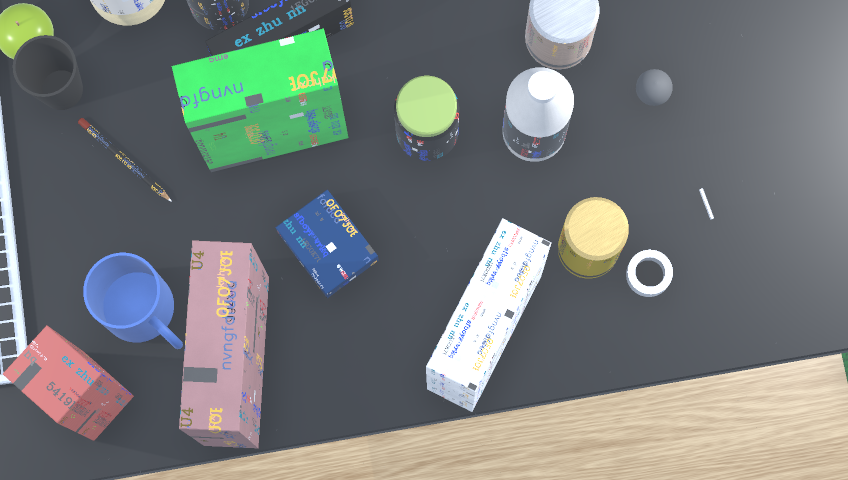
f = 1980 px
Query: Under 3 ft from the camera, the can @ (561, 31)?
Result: no
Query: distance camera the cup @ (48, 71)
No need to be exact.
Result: 7 ft
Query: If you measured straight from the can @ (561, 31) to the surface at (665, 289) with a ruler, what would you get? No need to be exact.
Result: 1 ft
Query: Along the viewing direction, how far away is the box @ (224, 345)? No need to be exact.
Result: 6 ft
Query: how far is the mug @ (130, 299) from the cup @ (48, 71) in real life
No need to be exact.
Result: 1 ft
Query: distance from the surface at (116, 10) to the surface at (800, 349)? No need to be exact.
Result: 3 ft
